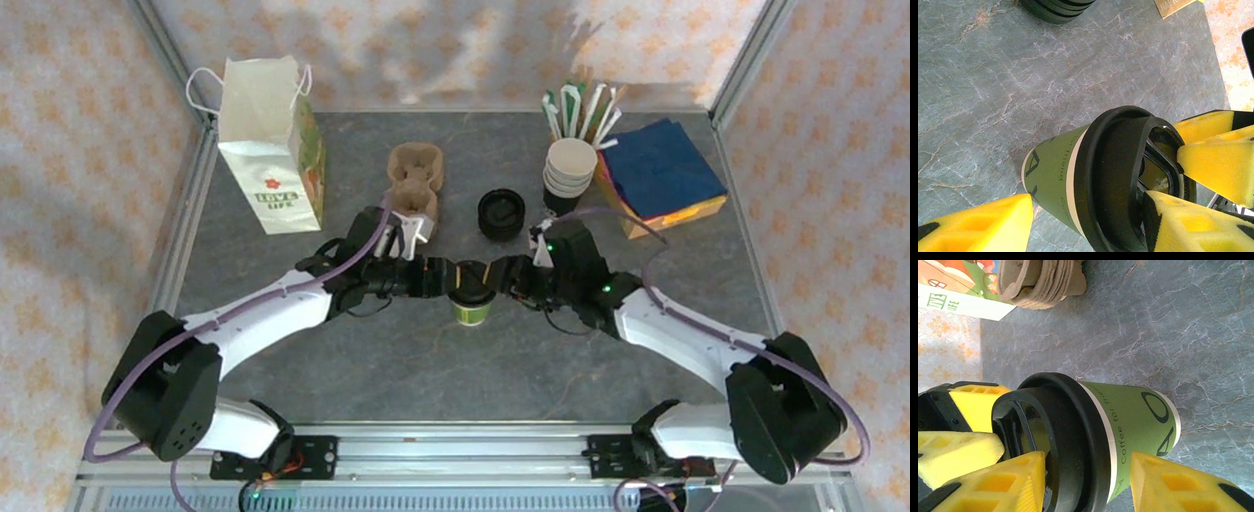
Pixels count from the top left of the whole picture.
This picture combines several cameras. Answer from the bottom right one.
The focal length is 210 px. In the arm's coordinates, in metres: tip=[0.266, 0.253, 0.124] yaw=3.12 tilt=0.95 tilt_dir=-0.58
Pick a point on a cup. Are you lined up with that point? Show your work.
Cup: pixel (1132, 418)
Spot straight below the gripper: (1088, 461)
Error right in the picture ~ -0.003 m
Error up in the picture ~ 0.015 m
Picture right, in the arm's axes = (cos(yaw), sin(yaw)) = (cos(3.12), sin(3.12)) = (-1.000, 0.022)
Picture up, in the arm's axes = (-sin(yaw), cos(yaw)) = (-0.022, -1.000)
Move = error right * picture right + error up * picture up = -0.003 * (-1.000, 0.022) + 0.015 * (-0.022, -1.000) = (0.003, -0.015) m
Goal = tip + move = (0.266, 0.253) + (0.003, -0.015) = (0.269, 0.238) m
Distance to move = sqrt(0.003**2 + (-0.015)**2) = 0.015 m
Lined up (within 0.02 m)? 0.015 < 0.02, so yes
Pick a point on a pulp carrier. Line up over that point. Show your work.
Pulp carrier: pixel (1044, 284)
Spot straight below the gripper: (1088, 461)
Error right in the picture ~ -0.110 m
Error up in the picture ~ 0.133 m
Picture right, in the arm's axes = (cos(yaw), sin(yaw)) = (cos(3.12), sin(3.12)) = (-1.000, 0.022)
Picture up, in the arm's axes = (-sin(yaw), cos(yaw)) = (-0.022, -1.000)
Move = error right * picture right + error up * picture up = -0.110 * (-1.000, 0.022) + 0.133 * (-0.022, -1.000) = (0.107, -0.135) m
Goal = tip + move = (0.266, 0.253) + (0.107, -0.135) = (0.373, 0.118) m
Distance to move = sqrt(0.107**2 + (-0.135)**2) = 0.172 m
Lined up to begin with (within 0.02 m)? 0.172 >= 0.02, so no
